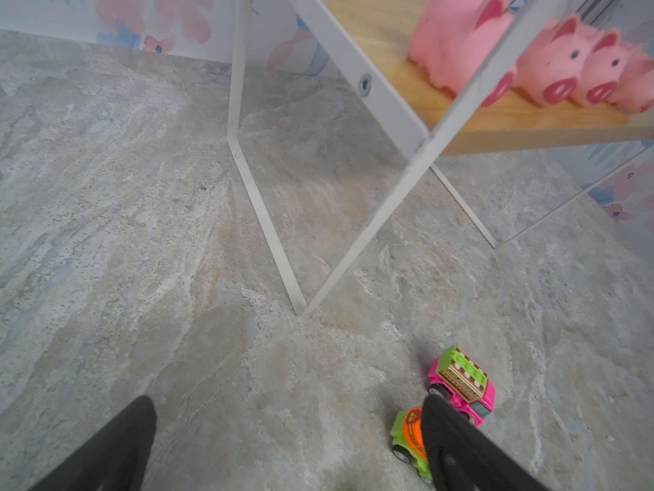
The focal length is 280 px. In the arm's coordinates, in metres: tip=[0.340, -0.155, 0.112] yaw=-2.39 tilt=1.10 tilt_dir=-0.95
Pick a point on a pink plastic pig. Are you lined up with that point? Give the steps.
Pink plastic pig: pixel (552, 60)
Where the gripper would land if it went straight down: (245, 433)
Gap right in the image ≈ 0.110 m
Gap up in the image ≈ 0.130 m
Image right, in the arm's axes = (cos(yaw), sin(yaw)) = (cos(-2.39), sin(-2.39)) = (-0.731, -0.683)
Image up, in the arm's axes = (-sin(yaw), cos(yaw)) = (0.683, -0.731)
Move = gap right * image right + gap up * image up = 0.110 * (-0.731, -0.683) + 0.130 * (0.683, -0.731) = (0.008, -0.170) m
New position = tip + move = (0.340, -0.155) + (0.008, -0.170) = (0.348, -0.325) m
Distance to move = sqrt(0.008^2 + (-0.170)^2) = 0.170 m
Lined up (within 0.02 m)? 0.170 >= 0.02, so no
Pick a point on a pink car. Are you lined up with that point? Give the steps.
Pink car: pixel (462, 384)
Where the gripper would land if it went straight down: (245, 433)
Gap right in the image ≈ 0.153 m
Gap up in the image ≈ 0.028 m
Image right, in the arm's axes = (cos(yaw), sin(yaw)) = (cos(-2.39), sin(-2.39)) = (-0.731, -0.683)
Image up, in the arm's axes = (-sin(yaw), cos(yaw)) = (0.683, -0.731)
Move = gap right * image right + gap up * image up = 0.153 * (-0.731, -0.683) + 0.028 * (0.683, -0.731) = (-0.093, -0.125) m
New position = tip + move = (0.340, -0.155) + (-0.093, -0.125) = (0.247, -0.280) m
Distance to move = sqrt((-0.093)^2 + (-0.125)^2) = 0.156 m
Lined up (within 0.02 m)? 0.156 >= 0.02, so no
